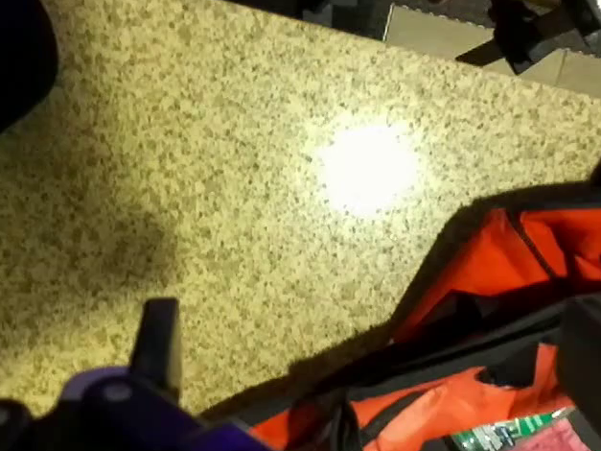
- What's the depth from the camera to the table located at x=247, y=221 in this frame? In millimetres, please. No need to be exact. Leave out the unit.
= 465
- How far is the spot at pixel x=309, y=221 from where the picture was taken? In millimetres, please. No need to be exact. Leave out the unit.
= 471
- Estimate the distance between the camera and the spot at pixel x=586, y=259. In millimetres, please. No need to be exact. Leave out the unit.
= 445
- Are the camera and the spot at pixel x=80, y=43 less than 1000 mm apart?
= yes
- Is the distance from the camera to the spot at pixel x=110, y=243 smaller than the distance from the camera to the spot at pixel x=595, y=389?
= no
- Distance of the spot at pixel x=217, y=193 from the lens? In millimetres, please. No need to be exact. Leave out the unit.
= 460
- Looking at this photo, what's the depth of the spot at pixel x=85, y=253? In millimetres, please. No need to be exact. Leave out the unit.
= 449
